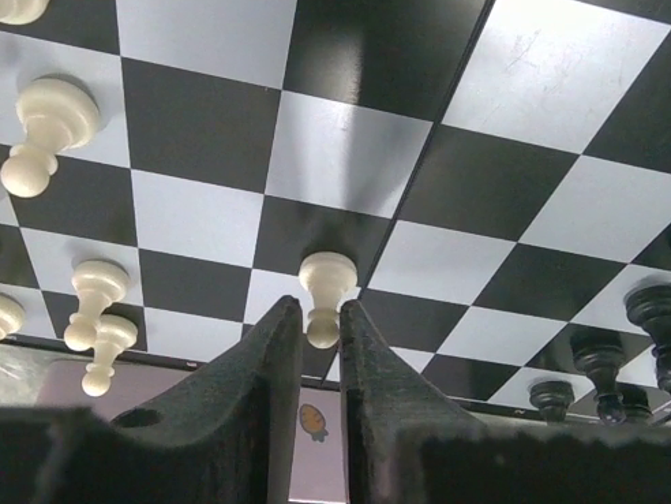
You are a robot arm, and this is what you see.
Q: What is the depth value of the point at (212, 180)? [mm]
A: About 139 mm.
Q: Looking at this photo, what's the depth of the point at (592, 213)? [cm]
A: About 13.9 cm.
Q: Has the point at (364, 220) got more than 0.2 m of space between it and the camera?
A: Nope.
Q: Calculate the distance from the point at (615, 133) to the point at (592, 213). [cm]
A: About 2.5 cm.
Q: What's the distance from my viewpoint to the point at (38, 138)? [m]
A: About 0.114 m.
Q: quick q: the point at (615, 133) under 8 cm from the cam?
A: Nope.
